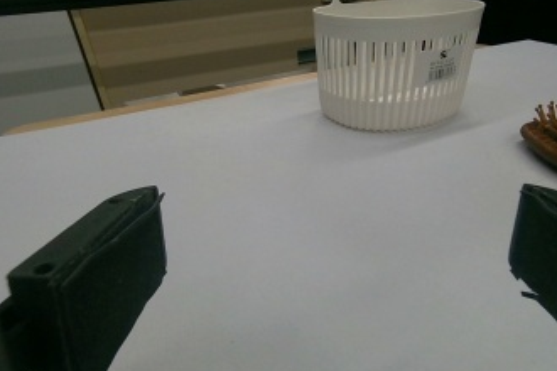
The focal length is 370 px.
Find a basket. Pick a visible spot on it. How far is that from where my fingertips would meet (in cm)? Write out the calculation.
Where the fingertips would meet: at (328, 201), depth ≈ 11.4 cm
Basket: at (395, 44), depth ≈ 29.2 cm
Ahead = object depth - fingertip depth = 29.2 - 11.4 = 17.8 cm
Right of the fingertips ≈ 6.9 cm
Down from the fingertips ≈ -11.3 cm
Total distance = √(ahead² + right² + down²) = √(17.8² + 6.9² + (-11.3)²) = 22.2 cm
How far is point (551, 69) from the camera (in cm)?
48.3
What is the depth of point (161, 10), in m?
1.276
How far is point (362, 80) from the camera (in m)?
0.316
